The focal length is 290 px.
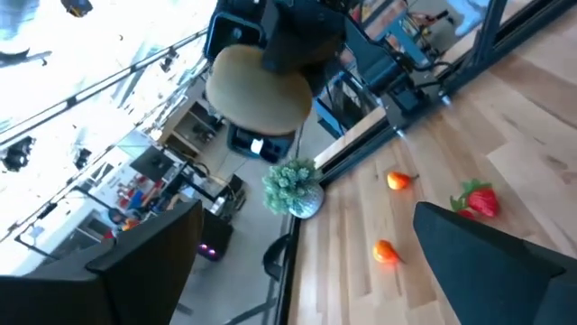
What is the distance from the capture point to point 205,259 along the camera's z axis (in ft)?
13.606

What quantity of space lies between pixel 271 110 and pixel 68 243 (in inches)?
180.27

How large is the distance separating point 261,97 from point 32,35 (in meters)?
4.064

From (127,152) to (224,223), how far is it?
1992 mm

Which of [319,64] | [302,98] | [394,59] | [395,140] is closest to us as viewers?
[302,98]

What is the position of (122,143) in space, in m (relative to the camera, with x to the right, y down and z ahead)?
(-2.586, -0.317, 4.458)

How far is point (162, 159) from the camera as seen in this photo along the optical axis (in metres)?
4.284

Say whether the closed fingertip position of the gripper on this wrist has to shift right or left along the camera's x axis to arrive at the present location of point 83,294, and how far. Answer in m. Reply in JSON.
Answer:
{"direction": "left", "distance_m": 0.043}

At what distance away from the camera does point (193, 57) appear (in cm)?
527.5

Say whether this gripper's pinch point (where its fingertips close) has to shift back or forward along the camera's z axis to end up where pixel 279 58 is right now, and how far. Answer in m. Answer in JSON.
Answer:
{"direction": "forward", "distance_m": 0.061}

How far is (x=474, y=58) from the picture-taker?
0.539 meters

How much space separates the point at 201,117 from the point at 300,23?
5.588 metres

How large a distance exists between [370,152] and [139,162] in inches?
162.10

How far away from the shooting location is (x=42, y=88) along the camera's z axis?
3463 millimetres

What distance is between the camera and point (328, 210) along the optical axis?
0.664 meters

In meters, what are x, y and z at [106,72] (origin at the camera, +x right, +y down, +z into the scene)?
(-2.637, -1.320, 4.152)

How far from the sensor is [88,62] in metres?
3.784

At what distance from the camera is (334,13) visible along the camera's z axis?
20.6cm

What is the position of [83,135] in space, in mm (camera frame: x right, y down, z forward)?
(-2993, -415, 4178)

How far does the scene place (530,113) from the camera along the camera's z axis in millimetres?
406

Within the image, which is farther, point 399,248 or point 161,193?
point 161,193

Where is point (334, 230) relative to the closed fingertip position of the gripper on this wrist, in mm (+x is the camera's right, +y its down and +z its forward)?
(81, 116, 486)

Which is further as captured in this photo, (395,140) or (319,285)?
(395,140)

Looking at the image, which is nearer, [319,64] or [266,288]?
[319,64]

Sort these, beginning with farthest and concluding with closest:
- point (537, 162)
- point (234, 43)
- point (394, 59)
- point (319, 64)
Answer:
point (394, 59), point (537, 162), point (234, 43), point (319, 64)

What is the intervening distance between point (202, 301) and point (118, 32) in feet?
11.877

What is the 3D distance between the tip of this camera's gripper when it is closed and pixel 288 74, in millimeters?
103
